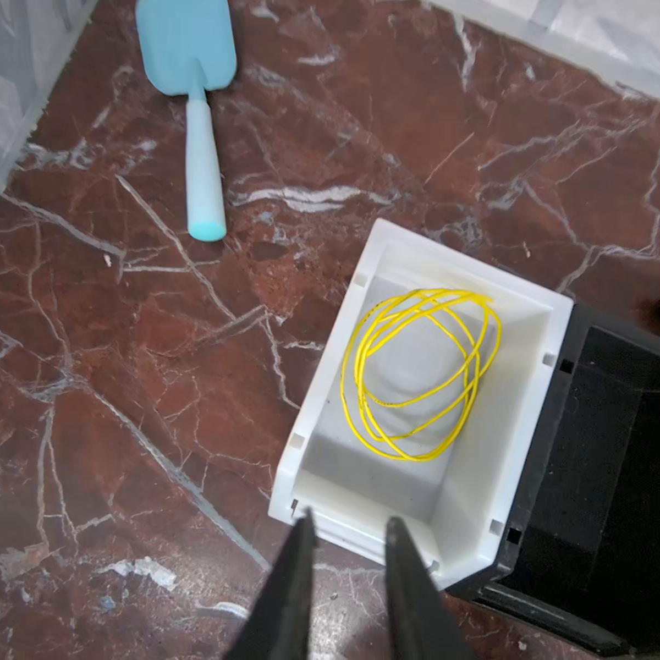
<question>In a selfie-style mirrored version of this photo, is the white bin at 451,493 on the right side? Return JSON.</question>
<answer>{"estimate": "no"}</answer>
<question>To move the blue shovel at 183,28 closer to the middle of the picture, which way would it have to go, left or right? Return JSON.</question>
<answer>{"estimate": "right"}</answer>
